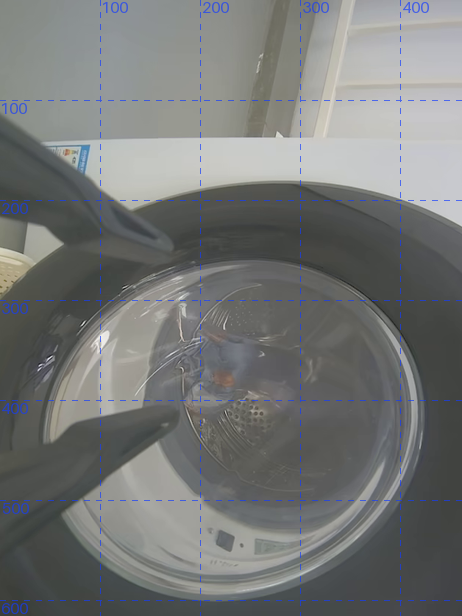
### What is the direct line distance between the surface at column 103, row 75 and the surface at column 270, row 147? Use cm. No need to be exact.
The distance is about 48 centimeters.

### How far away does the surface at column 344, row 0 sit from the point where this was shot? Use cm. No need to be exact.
It's 129 centimeters away.

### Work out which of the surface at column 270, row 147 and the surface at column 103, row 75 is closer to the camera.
The surface at column 270, row 147, it seems.

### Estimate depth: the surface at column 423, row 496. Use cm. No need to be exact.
It's about 32 centimeters away.

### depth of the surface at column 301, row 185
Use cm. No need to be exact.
That's 39 centimeters.

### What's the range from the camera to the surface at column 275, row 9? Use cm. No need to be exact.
Roughly 132 centimeters from the viewpoint.

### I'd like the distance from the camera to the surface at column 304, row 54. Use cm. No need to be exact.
Depth: 143 centimeters.

